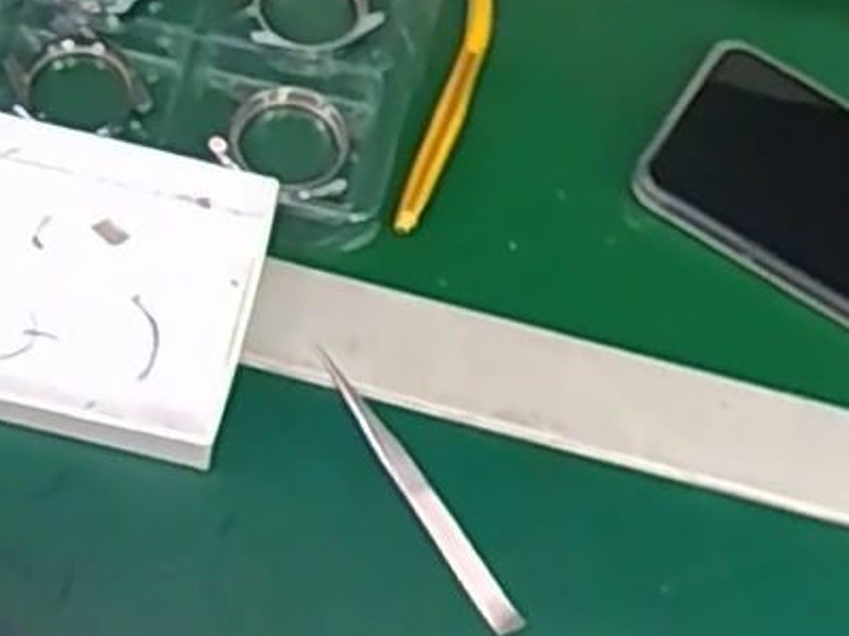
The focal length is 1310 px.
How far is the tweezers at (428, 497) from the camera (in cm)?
42.6
